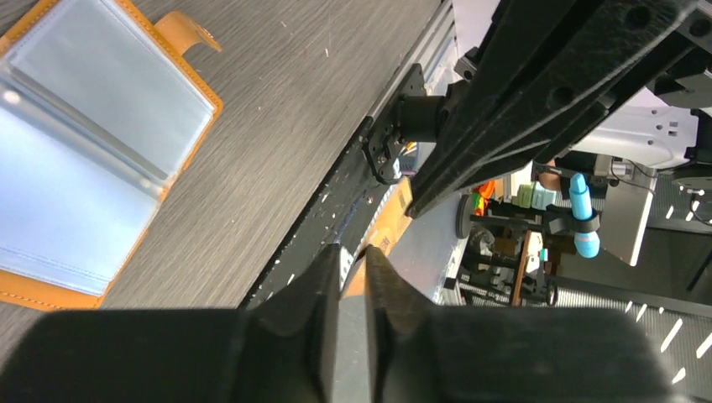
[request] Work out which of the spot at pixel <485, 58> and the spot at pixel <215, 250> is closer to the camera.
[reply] spot at pixel <485, 58>
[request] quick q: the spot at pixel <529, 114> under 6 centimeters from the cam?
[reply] no
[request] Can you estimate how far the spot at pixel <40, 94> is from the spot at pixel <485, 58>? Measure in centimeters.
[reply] 20.1
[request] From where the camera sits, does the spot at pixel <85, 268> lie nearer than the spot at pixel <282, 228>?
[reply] yes
